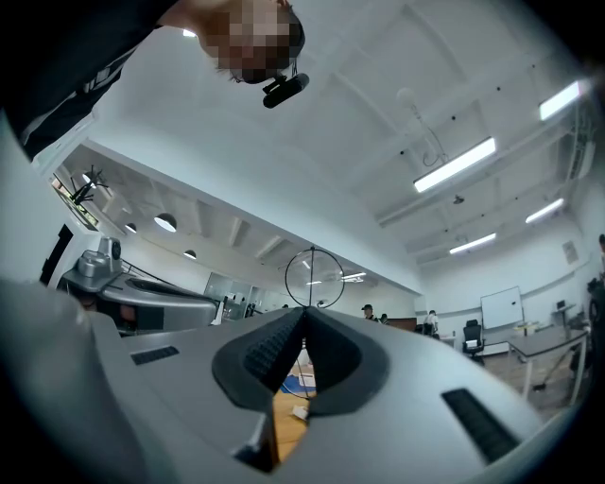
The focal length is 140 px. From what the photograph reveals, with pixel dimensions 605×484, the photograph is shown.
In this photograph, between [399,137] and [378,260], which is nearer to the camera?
[399,137]

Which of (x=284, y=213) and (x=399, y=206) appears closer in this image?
(x=284, y=213)

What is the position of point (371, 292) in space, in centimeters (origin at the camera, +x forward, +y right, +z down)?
(446.7, 230.5, 174.7)

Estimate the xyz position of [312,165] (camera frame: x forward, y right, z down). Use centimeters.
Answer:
(218.9, 13.7, -123.0)

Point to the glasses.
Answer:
[313,277]

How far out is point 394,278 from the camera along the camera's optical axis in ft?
8.381

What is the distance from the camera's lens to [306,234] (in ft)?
5.615

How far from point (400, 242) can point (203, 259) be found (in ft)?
20.847

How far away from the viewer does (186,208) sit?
362.3 cm

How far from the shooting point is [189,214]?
12.613 ft

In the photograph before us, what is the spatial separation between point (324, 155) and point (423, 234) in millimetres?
2901

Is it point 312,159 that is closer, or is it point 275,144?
point 275,144

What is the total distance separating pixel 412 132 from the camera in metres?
1.402

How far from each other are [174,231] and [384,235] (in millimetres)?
4338

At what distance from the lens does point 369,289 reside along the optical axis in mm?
4568

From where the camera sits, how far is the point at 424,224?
102.07 inches

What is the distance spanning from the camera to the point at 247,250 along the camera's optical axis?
5434 mm

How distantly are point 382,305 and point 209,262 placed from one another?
245.47 inches
